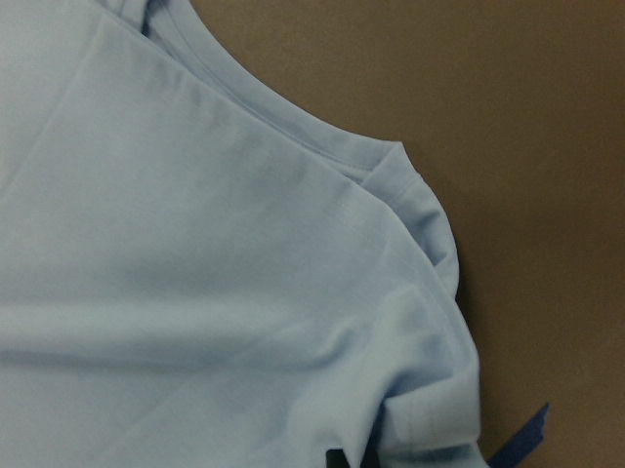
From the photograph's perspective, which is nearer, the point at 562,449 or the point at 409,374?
the point at 409,374

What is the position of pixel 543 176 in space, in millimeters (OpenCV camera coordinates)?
(109, -26, 214)

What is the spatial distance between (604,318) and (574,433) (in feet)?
0.175

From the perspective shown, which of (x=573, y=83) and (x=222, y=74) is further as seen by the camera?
(x=222, y=74)

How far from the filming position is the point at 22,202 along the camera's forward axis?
0.266 metres

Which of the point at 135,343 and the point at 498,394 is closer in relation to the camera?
the point at 498,394

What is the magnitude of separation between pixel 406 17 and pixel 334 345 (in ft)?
0.561

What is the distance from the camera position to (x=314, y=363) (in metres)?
0.213

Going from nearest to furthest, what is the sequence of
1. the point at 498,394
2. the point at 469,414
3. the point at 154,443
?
the point at 469,414
the point at 498,394
the point at 154,443

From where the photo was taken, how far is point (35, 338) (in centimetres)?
25.2

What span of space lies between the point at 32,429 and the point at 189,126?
0.188 m

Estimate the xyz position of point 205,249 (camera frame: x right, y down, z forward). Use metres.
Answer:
(-0.056, 0.009, 0.233)

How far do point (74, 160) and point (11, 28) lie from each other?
3.96 inches

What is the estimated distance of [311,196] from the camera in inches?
9.02

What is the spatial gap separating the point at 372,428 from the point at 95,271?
0.567ft

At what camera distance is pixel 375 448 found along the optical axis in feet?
0.509

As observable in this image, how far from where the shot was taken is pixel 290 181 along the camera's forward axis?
0.231 meters

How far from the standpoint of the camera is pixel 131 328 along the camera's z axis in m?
0.237

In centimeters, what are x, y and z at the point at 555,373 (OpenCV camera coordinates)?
(11.0, 6.5, 20.5)

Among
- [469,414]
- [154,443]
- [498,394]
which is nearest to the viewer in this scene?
[469,414]

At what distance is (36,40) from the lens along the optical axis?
0.904 feet

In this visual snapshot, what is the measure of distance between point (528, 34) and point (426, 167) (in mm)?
82

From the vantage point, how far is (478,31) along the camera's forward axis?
0.226 metres
